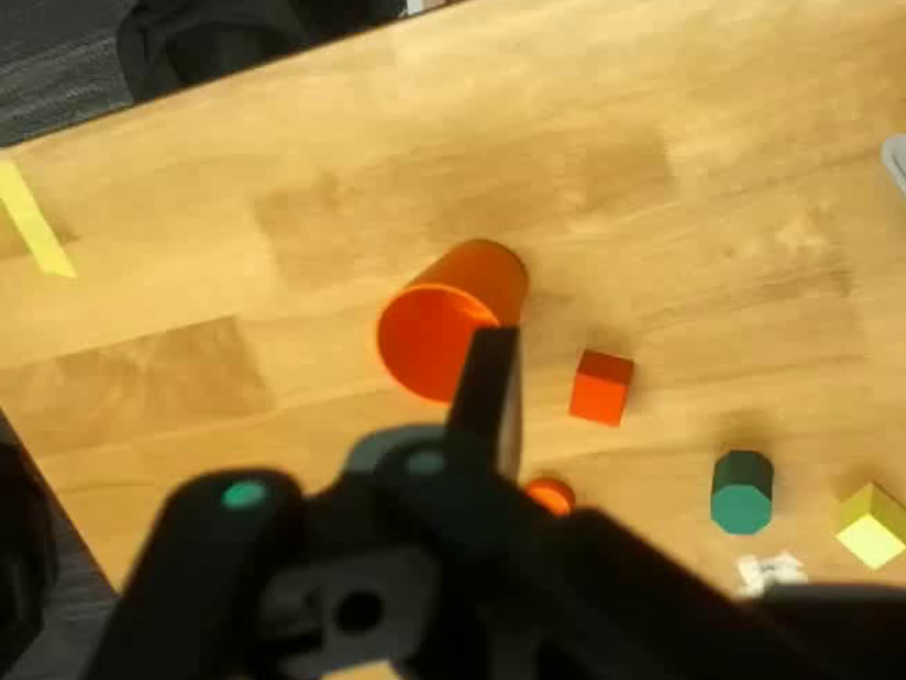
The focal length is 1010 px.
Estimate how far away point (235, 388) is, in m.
0.711
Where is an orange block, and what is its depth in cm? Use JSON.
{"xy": [606, 371], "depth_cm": 62.6}
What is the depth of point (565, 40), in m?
0.561
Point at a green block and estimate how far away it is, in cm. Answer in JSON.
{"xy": [742, 489], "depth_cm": 61.6}
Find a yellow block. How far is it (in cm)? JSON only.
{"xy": [870, 514], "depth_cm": 61.9}
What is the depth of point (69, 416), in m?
0.752
